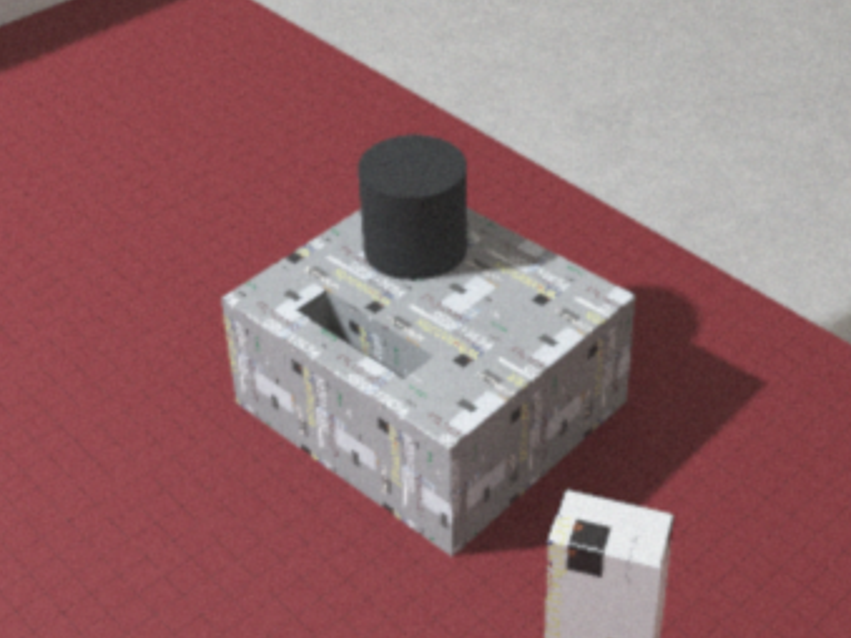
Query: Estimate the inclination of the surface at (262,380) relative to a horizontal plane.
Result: 90 degrees
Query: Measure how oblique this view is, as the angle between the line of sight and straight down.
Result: 49 degrees
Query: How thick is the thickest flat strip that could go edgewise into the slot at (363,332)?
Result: 0.020 m
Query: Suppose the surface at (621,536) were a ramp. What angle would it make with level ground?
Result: 0 degrees
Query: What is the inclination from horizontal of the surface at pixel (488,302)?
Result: 0 degrees
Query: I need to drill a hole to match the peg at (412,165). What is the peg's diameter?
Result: 0.052 m
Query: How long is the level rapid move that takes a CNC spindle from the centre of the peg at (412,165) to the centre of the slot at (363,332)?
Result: 0.067 m
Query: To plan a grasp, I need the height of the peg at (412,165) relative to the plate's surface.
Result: 0.050 m
